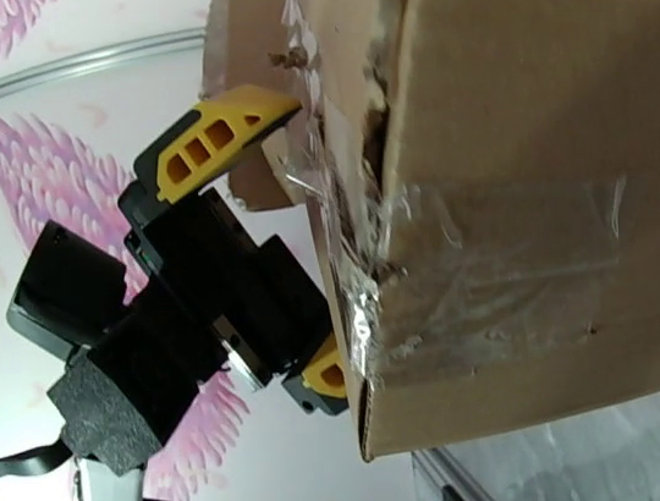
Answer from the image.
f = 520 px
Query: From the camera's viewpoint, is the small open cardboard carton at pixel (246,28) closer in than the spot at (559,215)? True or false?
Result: False
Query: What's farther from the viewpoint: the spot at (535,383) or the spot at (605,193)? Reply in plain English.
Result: When the spot at (535,383) and the spot at (605,193) are compared by camera distance, the farther is the spot at (535,383).
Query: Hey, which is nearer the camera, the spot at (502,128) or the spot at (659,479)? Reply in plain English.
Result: Comparing the spot at (502,128) with the spot at (659,479), the nearer to the camera is the spot at (502,128).
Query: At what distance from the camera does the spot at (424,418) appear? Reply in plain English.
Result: The spot at (424,418) is at a depth of 122 mm.
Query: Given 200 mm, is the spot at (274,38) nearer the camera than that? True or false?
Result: False
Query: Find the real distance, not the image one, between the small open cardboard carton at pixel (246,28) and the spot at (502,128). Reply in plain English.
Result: The actual distance between the small open cardboard carton at pixel (246,28) and the spot at (502,128) is close to 387 mm.
